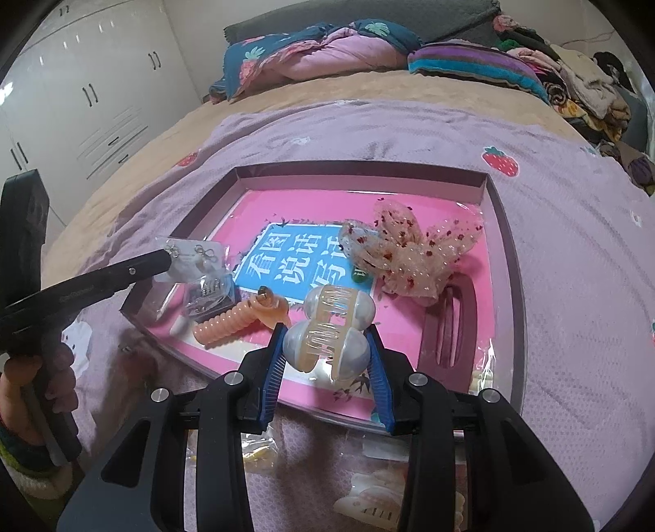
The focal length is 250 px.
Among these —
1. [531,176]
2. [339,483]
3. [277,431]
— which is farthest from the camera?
[531,176]

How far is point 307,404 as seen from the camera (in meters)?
0.140

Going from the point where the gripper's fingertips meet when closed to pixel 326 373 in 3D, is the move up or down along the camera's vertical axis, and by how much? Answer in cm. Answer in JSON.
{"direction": "down", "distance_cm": 3.0}

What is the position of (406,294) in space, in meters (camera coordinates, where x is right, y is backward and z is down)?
(0.049, -0.146, 0.015)

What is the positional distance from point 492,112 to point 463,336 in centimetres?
58.9

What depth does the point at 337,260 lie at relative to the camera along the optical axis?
205 millimetres

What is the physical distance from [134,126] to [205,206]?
2322mm

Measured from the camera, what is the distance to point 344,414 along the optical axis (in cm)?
13.2

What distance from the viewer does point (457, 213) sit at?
0.219 meters

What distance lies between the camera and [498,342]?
5.17 inches

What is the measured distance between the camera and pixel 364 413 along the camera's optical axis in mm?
130

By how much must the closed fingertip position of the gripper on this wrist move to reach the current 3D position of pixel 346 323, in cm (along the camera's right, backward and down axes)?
(0.9, 1.8, -1.2)

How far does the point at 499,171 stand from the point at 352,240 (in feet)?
0.797

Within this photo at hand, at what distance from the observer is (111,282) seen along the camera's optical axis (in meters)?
0.119

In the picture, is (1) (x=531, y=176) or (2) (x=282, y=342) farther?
(1) (x=531, y=176)

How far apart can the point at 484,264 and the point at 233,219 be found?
266 mm

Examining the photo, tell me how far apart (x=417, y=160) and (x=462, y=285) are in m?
0.206

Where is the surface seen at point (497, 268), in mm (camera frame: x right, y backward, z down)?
(133, -161, -1)

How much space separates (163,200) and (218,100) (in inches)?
49.50

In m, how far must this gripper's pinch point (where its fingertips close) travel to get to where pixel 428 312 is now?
0.063

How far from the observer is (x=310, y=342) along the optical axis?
0.333ft

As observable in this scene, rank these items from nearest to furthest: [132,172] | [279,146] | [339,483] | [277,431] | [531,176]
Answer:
[339,483] → [277,431] → [531,176] → [279,146] → [132,172]

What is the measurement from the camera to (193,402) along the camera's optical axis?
0.067 meters

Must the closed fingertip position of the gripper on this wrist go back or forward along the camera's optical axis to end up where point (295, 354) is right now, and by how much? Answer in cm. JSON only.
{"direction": "back", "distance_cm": 2.9}

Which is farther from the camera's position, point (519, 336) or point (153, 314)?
point (153, 314)

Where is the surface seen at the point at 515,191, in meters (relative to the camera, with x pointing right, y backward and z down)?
(0.222, -0.222, -0.091)
